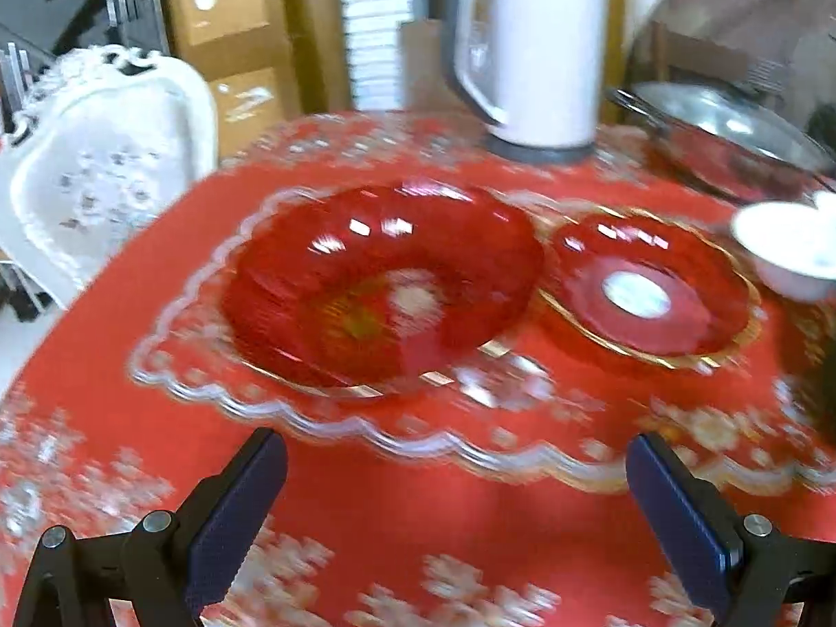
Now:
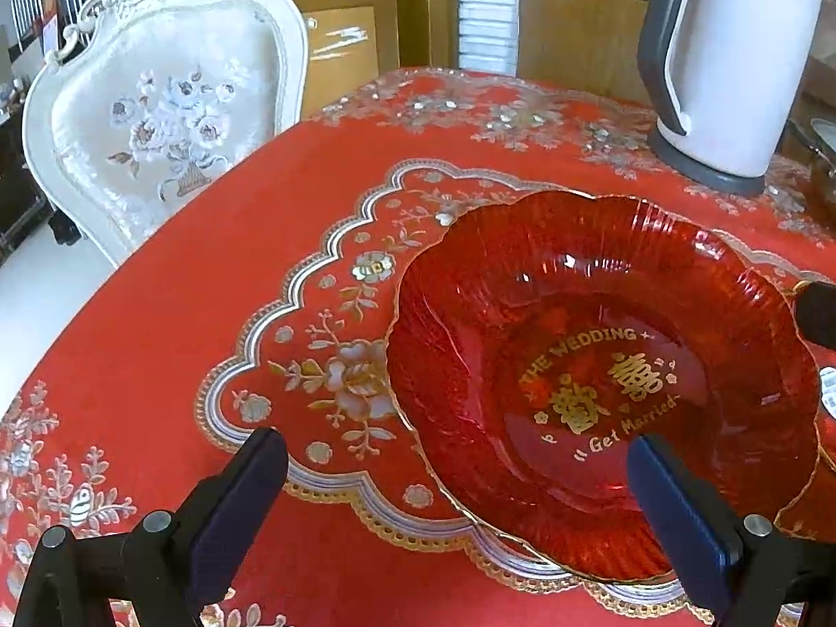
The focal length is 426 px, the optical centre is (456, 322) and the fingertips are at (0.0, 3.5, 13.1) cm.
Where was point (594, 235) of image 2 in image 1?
[375, 210]
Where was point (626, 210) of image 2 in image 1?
[395, 187]
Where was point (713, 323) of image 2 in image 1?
[479, 251]
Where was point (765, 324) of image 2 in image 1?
[519, 241]
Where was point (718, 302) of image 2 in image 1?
[480, 235]
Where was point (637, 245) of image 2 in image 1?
[410, 209]
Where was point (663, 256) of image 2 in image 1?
[432, 212]
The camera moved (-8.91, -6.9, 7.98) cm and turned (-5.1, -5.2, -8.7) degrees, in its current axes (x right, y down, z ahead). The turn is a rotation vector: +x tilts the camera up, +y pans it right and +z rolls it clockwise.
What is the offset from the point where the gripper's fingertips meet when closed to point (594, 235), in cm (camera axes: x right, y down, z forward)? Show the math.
In image 1: (375, 210)
Lens distortion: small
Corrected for the turn = (375, 210) rotated by (5.1, 5.2, 8.7) degrees = (434, 162)
Parallax in x = 434 - 594 = -160 px
Pixels from centre = 434 - 456 = -22 px
Depth = (focal length * move right - pixels from centre * move ahead) / parallax = (426 * (-8.91) - (-22) * 7.98) / (-160) = (-3795.66 - (-175.56)) / (-160) = -3620.1 / (-160) = 22.6 cm
Right of the camera ~ 7.7 cm
Down from the camera ~ -4.9 cm
From the fingertips = (right, down, depth) - fingertips = (7.7, -4.9, 22.6) - (0.0, 3.5, 13.1) = (7.7, -8.4, 9.5) cm
Between the fingers? no
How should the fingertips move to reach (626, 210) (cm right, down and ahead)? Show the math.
In image 1: (395, 187)
Lens distortion: too large to triangulate
Depth ~ 21.1 cm
Right of the camera ~ 9.2 cm
Down from the camera ~ -6.1 cm
From the fingertips = (right, down, depth) - fingertips = (9.2, -6.1, 21.1) - (0.0, 3.5, 13.1) = (9.2, -9.6, 8.0) cm
Between the fingers? no
